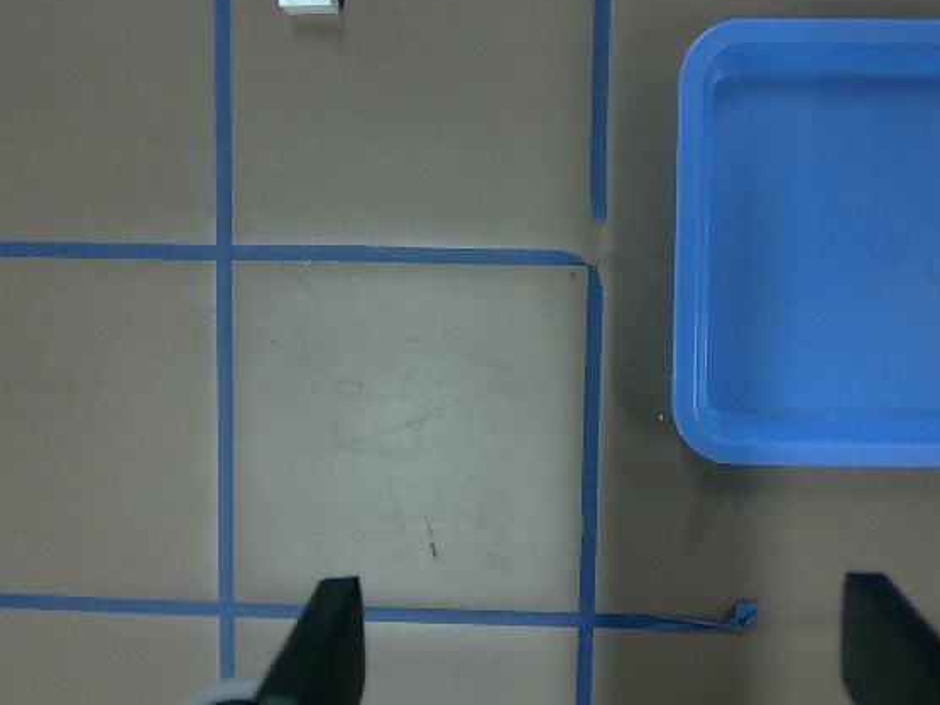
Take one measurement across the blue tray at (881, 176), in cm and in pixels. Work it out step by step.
Real size ≈ 26.3 cm
Edge pixels: (877, 21), (877, 464)
Apparent size = 464 − 21 = 443 px
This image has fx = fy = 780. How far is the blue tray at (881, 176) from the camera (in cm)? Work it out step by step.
Distance = focal length × real size ÷ apparent size = 780 × 26.3 ÷ 443 = 46.3 cm
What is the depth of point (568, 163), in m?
0.499
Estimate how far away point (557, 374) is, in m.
0.509
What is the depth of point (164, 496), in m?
0.522
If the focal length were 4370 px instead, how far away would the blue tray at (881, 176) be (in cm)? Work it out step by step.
Distance = focal length × real size ÷ apparent size = 4370 × 26.3 ÷ 443 = 259.4 cm
